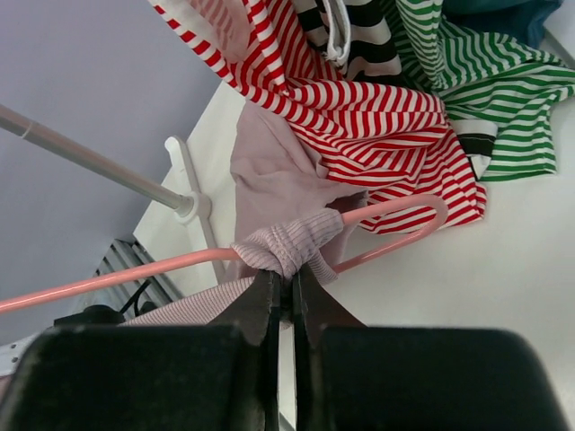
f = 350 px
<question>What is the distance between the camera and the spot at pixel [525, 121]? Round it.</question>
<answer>about 31 cm</answer>
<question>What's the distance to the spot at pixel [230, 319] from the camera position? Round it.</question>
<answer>about 8 cm</answer>
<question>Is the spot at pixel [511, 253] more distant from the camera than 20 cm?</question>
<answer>yes</answer>
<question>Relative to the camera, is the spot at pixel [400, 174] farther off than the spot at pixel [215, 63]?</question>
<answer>yes</answer>
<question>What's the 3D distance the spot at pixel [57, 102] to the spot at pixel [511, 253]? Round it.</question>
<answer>about 66 cm</answer>
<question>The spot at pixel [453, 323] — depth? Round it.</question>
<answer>about 30 cm</answer>
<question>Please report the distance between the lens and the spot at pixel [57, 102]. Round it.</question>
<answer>about 56 cm</answer>
